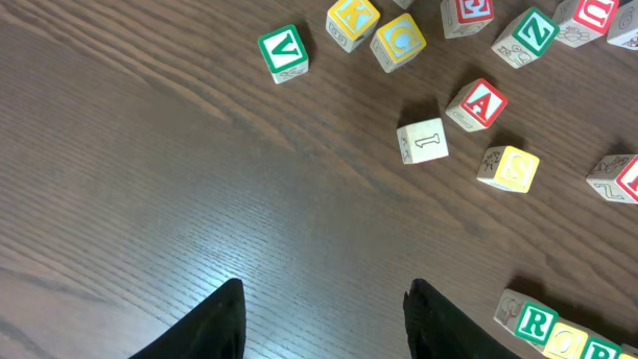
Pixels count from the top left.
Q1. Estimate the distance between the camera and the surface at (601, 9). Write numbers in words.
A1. Two hundred sixty-one millimetres.

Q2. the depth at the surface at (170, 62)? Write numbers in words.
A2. Two hundred eighty-three millimetres.

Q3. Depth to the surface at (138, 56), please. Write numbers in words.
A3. Two hundred eighty-two millimetres.

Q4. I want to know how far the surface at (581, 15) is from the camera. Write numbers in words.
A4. Two hundred sixty-one millimetres.

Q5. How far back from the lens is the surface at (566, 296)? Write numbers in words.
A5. Two hundred ninety-eight millimetres.

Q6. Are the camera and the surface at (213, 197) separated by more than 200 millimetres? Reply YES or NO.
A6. YES.

